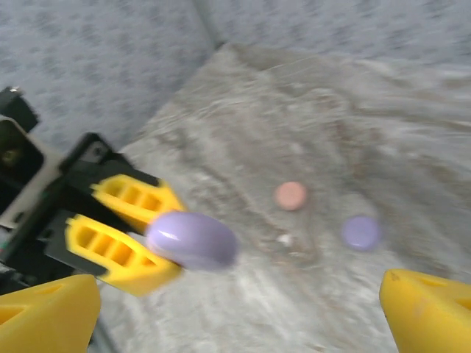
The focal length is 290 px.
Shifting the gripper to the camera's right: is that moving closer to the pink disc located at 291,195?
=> Yes.
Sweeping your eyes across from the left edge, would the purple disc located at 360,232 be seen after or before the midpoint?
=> After.
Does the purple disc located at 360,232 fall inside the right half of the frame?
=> Yes.
